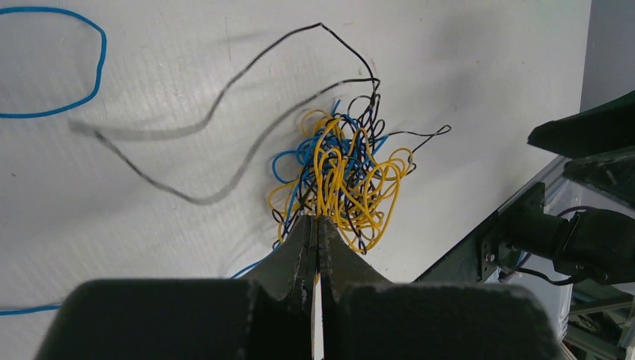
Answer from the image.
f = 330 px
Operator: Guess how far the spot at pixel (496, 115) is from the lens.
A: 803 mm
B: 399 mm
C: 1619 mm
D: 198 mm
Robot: B
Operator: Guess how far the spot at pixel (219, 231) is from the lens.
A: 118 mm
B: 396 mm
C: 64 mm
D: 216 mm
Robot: D
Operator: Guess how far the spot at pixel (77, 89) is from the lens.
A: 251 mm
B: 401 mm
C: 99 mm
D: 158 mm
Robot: D
